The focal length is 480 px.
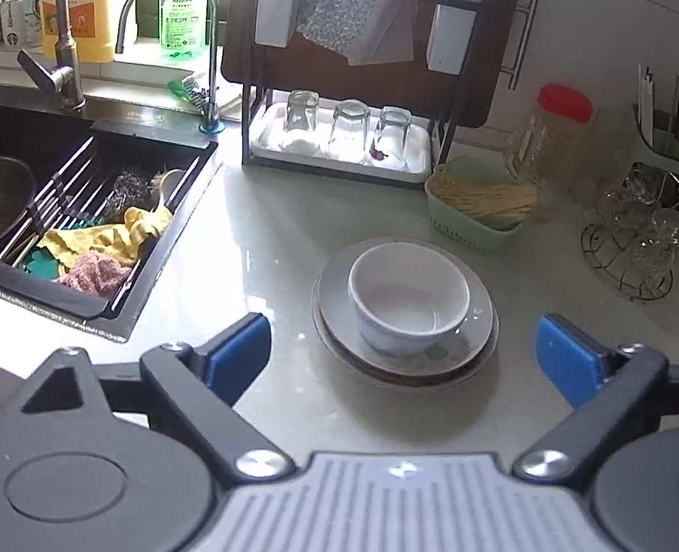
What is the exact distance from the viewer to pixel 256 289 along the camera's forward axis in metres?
0.564

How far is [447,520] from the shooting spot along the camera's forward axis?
0.052m

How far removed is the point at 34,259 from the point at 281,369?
44.5 cm

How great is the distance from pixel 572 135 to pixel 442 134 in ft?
0.663

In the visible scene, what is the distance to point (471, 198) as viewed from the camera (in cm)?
63.1

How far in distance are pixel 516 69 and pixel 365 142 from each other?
262mm

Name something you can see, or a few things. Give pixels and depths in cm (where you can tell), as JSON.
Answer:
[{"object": "green basket", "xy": [480, 200], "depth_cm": 62.6}, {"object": "dish rack", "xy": [342, 113], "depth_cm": 69.6}, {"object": "red-lidded jar", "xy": [561, 139], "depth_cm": 64.6}, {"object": "white bowl", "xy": [409, 300], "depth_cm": 53.9}, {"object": "wire glass stand", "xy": [638, 242]}]

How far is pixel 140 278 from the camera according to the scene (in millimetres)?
553

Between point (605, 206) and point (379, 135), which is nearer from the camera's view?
point (605, 206)

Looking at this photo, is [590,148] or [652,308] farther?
[590,148]

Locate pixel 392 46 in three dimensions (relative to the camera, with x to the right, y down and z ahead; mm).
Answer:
(64, -298, 583)

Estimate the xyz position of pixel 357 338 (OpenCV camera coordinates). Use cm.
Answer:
(1.7, 6.3, 49.1)

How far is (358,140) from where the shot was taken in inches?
29.12

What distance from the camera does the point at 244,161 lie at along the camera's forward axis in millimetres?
715

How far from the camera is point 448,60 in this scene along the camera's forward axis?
57.5 cm

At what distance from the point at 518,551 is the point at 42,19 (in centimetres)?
105.9

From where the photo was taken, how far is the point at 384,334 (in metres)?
0.456
